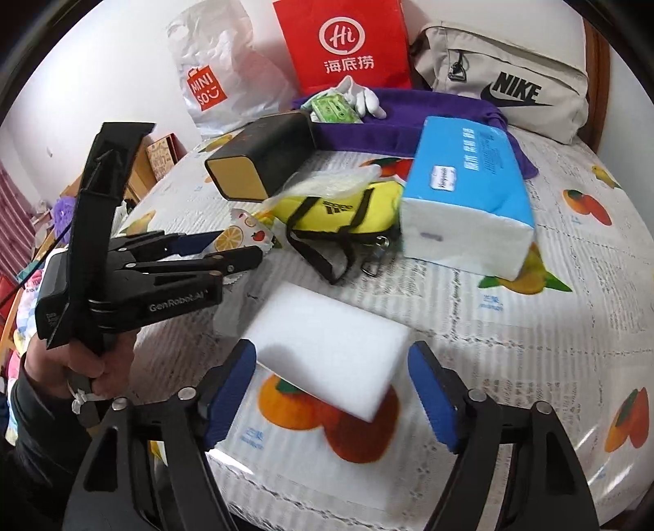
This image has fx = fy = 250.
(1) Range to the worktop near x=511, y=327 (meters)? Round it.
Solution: Close to 0.13 meters.
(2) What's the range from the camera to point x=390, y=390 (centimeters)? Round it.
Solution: About 13 centimeters from the camera.
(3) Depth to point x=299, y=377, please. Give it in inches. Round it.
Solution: Somewhere near 5 inches.
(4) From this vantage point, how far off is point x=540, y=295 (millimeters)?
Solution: Somewhere near 137 millimeters.
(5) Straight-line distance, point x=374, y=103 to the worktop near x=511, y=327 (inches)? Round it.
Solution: Close to 14 inches.
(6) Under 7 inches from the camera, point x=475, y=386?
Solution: Yes
